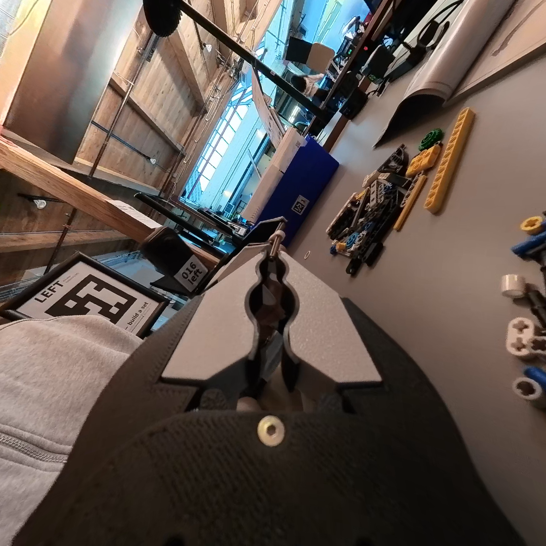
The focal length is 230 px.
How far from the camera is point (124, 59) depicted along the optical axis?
3.049m

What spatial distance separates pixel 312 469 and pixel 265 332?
0.240 meters

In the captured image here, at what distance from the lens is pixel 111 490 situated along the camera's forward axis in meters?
0.042

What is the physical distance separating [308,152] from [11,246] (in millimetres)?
4019

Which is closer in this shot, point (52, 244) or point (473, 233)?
point (473, 233)

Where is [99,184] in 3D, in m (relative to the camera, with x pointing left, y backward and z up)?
(2.922, -3.862, 1.493)

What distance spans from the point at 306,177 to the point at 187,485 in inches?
22.85

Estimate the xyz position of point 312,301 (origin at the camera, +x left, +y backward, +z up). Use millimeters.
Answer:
(-16, -92, -11)

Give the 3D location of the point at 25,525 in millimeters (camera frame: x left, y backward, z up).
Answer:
(44, -40, -45)

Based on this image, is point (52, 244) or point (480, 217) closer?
point (480, 217)

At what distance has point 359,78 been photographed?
2294 mm

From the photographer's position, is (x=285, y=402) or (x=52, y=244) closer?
(x=285, y=402)

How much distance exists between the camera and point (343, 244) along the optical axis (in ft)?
0.874

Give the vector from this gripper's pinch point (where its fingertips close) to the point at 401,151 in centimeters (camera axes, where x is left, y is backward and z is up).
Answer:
(-14.5, -10.6, 12.3)

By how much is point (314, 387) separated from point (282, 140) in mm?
578

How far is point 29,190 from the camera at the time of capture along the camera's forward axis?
285.3 centimetres

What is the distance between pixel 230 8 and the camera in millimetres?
4378

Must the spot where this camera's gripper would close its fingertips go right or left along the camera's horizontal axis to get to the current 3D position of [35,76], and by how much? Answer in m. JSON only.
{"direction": "left", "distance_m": 1.903}

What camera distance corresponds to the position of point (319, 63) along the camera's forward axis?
237.0 cm

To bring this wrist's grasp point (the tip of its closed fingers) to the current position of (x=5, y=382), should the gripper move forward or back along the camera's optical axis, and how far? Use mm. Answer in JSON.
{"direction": "forward", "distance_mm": 65}

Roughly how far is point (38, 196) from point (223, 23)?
4714 mm

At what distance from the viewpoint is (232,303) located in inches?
3.57

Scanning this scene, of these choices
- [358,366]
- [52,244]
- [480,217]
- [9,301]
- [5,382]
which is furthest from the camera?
[52,244]

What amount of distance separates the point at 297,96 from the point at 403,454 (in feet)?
6.256

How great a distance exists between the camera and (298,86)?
2.712 metres

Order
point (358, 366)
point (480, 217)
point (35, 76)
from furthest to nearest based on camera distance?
point (35, 76)
point (480, 217)
point (358, 366)

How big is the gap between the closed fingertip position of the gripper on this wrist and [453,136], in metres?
0.178
